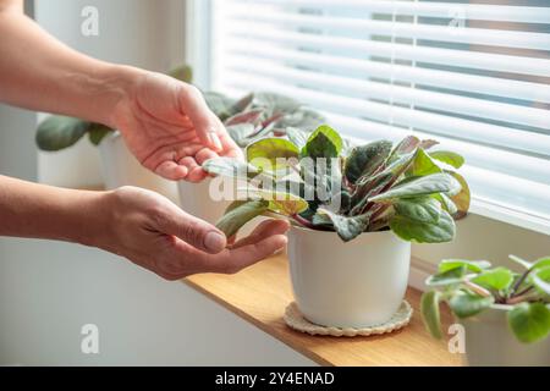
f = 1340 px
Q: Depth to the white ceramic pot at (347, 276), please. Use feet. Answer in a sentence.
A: That's 4.3 ft.
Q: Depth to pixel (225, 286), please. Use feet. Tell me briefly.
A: Roughly 5.1 ft.
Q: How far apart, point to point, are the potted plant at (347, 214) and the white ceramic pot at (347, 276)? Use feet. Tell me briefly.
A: approx 0.2 ft
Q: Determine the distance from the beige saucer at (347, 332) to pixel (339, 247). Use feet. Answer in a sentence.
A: They're about 0.3 ft apart.
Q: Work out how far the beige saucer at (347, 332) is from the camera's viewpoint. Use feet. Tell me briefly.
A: Around 4.4 ft.
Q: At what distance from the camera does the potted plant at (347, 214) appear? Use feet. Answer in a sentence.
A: The potted plant at (347, 214) sits about 4.3 ft away.
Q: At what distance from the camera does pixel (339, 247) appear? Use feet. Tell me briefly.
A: 4.3 ft.
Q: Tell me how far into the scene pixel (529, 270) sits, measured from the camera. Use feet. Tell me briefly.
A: Depth: 3.8 ft.
